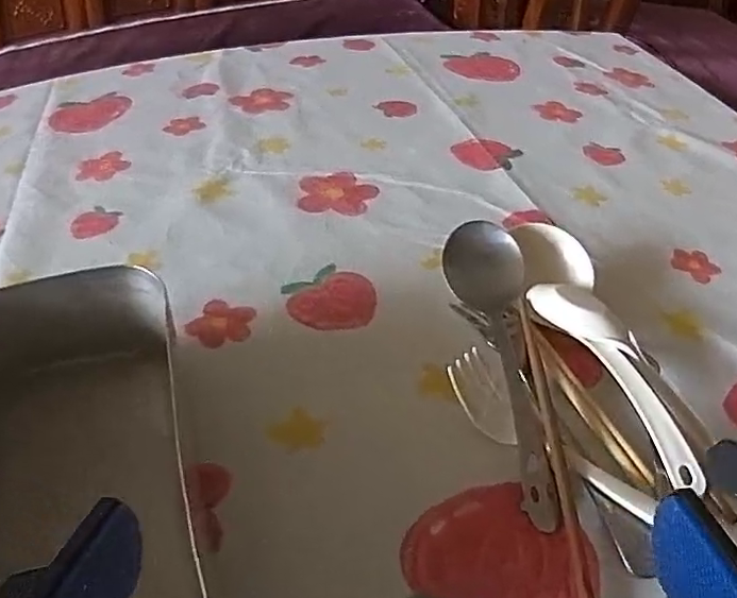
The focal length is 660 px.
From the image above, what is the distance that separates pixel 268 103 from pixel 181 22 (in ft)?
2.225

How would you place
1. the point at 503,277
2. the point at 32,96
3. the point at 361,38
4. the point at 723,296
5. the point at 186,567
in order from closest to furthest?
1. the point at 186,567
2. the point at 503,277
3. the point at 723,296
4. the point at 32,96
5. the point at 361,38

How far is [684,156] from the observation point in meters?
0.499

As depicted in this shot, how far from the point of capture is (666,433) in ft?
0.853

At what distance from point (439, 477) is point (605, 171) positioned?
306 mm

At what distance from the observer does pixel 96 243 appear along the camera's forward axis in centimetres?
39.0

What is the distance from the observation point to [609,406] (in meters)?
0.297

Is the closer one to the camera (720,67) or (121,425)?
(121,425)

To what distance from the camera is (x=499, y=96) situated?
0.569 meters

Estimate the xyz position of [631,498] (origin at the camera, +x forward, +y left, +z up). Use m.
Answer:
(0.246, -0.108, -0.082)

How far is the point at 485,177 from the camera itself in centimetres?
45.2

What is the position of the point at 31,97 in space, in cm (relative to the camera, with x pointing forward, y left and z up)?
(58.3, 34.5, 20.7)

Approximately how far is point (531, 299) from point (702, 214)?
20.3 centimetres

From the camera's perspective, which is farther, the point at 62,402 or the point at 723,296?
the point at 723,296

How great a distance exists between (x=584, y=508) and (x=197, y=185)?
327 mm

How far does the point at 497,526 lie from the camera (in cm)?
24.9

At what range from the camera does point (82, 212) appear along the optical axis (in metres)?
0.418
